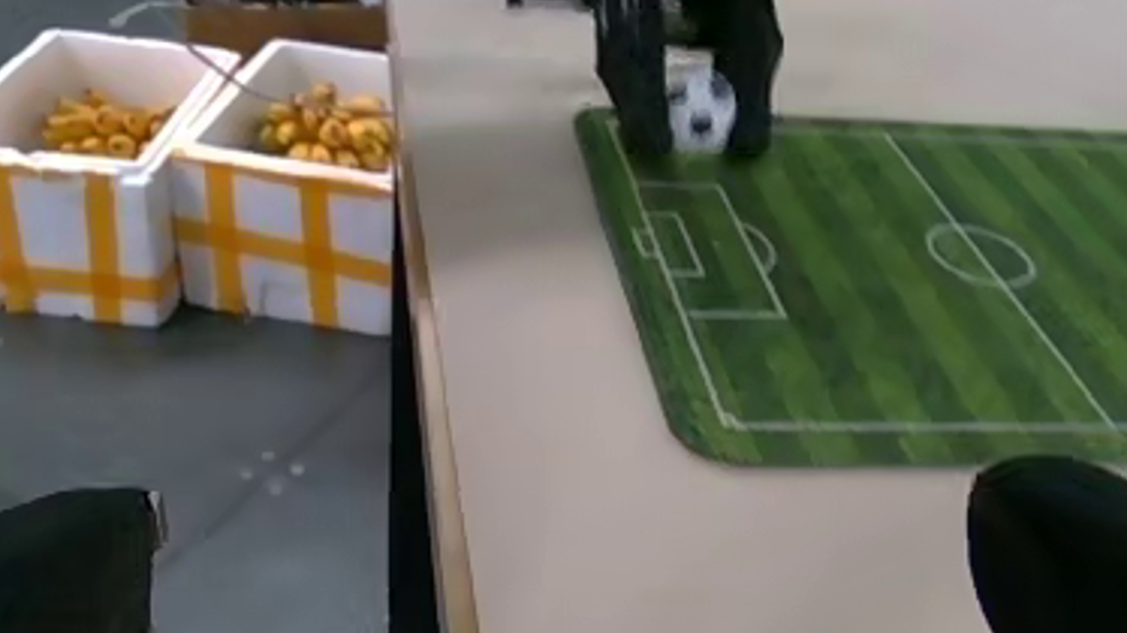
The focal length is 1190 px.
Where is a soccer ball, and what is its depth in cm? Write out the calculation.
Location: (700, 94)
Endpoints: (702, 70), (702, 152)
Size in the image = 152 - 70 = 82 px
Physical size ≈ 2.7 cm
Distance = focal length × physical size / size in the image = 1190 × 2.7 / 82 = 39.2 cm
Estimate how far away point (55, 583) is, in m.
0.08
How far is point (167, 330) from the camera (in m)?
1.56
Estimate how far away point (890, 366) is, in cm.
30.9
